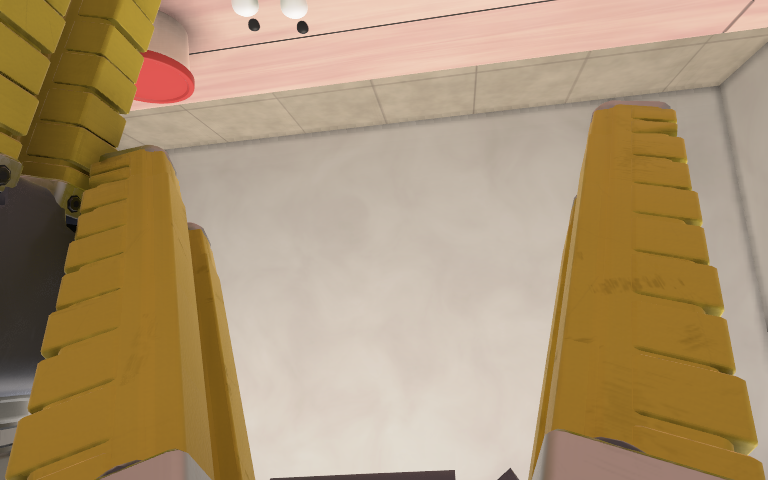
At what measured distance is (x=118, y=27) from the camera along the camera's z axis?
0.438ft

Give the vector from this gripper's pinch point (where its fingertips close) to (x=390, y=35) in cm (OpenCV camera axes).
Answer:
(0.8, -21.0, 35.9)

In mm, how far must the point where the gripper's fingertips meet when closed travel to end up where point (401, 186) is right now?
2193

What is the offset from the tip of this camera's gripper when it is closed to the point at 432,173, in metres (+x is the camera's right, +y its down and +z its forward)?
(0.248, -0.321, 2.161)

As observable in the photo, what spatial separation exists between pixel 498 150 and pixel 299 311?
1.29 m

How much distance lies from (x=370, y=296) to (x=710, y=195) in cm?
164.7

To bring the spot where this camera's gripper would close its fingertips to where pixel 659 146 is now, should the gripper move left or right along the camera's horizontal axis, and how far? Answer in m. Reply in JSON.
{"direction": "right", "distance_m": 0.065}

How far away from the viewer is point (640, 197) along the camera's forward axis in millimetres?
92

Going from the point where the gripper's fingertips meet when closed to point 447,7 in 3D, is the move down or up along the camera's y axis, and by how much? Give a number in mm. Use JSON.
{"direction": "up", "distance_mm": 220}

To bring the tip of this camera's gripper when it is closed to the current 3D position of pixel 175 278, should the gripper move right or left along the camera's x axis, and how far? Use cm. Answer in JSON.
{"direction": "left", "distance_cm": 4.1}

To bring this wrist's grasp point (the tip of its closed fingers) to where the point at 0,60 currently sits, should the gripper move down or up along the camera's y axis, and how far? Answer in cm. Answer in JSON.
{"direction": "up", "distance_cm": 2.1}

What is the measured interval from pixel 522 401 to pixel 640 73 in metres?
1.56

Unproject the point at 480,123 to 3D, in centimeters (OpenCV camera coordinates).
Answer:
(49.3, -59.5, 231.1)

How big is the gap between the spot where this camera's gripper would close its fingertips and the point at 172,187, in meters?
0.06

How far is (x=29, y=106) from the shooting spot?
106 millimetres

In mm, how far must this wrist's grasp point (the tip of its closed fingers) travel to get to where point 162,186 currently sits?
63

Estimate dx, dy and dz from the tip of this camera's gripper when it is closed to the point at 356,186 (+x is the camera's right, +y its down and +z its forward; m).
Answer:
(-0.142, -0.261, 2.216)

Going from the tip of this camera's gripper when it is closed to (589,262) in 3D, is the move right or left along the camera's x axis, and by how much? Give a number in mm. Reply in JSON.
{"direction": "right", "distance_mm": 38}

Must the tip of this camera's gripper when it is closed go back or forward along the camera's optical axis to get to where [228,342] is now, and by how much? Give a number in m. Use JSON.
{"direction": "back", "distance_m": 0.020}

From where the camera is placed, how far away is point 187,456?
0.201 ft
